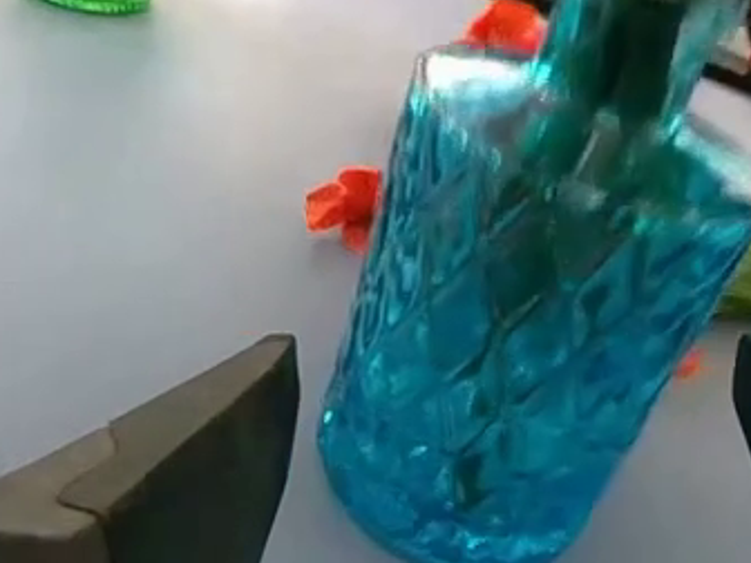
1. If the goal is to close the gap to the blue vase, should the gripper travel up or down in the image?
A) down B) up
B
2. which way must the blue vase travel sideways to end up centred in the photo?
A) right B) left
B
